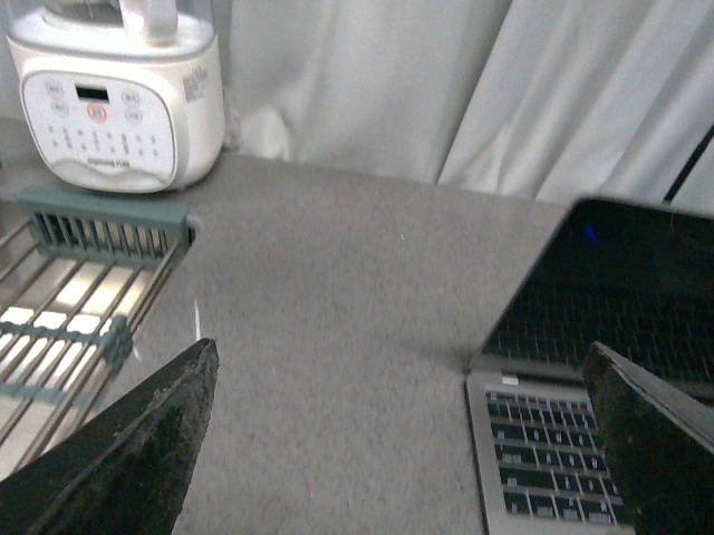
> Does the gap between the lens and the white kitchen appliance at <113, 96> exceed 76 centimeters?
no
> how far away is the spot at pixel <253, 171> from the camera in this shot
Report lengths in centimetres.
about 64.1 centimeters
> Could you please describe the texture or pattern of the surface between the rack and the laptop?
Finely speckled grey
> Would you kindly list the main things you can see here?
An appliance, a rack, a laptop, a curtain and gripper fingers
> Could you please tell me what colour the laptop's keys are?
The laptop's keys are black.
